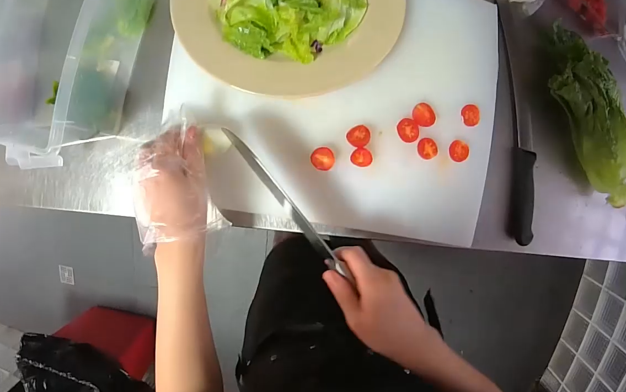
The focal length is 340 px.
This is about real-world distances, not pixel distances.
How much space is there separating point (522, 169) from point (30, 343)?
148.5cm

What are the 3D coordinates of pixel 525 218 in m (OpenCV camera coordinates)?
(0.291, 0.023, 0.396)

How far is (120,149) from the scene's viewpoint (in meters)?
0.393

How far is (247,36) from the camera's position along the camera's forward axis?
1.060ft

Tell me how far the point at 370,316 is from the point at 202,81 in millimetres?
307

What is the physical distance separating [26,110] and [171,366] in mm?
411

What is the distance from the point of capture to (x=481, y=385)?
29.4cm

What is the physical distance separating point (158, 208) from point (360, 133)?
222 millimetres

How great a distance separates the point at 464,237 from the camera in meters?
0.396

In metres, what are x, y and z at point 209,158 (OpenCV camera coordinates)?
(-0.108, -0.041, 0.347)

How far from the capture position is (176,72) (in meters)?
0.361

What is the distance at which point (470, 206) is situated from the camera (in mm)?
391

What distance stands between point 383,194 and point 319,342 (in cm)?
20.5

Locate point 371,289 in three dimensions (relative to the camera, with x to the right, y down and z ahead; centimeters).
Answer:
(5.6, 8.6, 30.9)

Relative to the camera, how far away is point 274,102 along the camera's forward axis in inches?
14.41

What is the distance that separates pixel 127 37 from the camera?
0.359 m

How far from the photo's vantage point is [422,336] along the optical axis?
301mm
